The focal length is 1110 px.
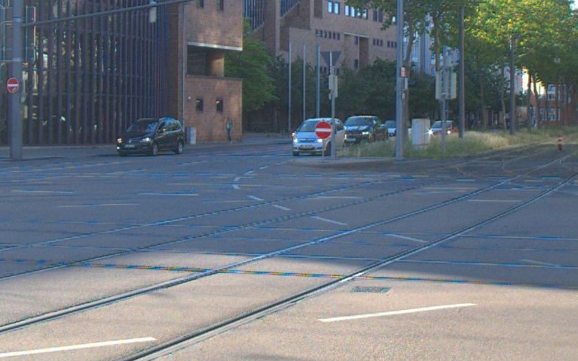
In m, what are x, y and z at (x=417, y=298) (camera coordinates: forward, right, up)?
(10.10, 1.17, -1.01)

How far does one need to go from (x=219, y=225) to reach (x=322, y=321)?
28.1ft

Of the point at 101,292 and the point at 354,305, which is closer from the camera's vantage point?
the point at 354,305

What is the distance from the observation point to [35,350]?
7.96m

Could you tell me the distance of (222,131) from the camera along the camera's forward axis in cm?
7578

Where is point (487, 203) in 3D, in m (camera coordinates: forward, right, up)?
(21.96, 3.92, -0.42)

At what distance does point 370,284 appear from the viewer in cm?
1107

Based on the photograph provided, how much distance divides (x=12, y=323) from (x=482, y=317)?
3.76m

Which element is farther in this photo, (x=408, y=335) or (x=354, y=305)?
(x=354, y=305)

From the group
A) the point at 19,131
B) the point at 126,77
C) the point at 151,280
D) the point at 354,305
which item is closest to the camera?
the point at 354,305

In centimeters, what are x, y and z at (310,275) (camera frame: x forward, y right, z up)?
(1159, 23, -94)

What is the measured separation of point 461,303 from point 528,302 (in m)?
0.59

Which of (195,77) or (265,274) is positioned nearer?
(265,274)

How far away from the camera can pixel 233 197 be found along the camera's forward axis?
23.4 m

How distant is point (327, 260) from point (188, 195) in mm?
11860

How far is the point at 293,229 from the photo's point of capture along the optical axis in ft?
54.9

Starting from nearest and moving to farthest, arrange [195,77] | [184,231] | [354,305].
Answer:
[354,305]
[184,231]
[195,77]

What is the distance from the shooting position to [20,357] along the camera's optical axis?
25.4ft

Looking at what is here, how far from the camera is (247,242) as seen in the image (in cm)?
1482

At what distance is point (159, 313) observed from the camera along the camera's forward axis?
9.47 meters

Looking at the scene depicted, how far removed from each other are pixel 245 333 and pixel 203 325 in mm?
429

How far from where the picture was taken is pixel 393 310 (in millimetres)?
9331

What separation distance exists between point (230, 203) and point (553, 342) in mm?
14297
